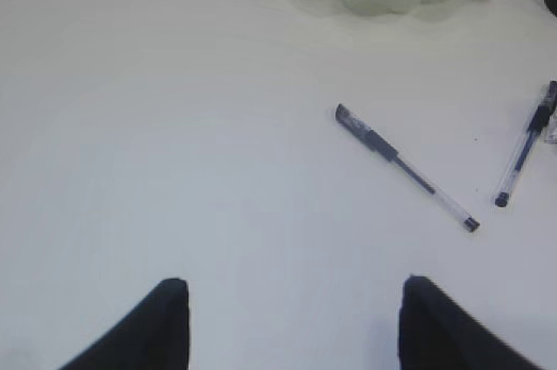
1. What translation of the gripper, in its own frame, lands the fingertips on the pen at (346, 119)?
right: 1.9 inches, down: 1.6 inches, forward: 13.0 inches
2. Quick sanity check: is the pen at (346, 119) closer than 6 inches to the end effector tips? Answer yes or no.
no
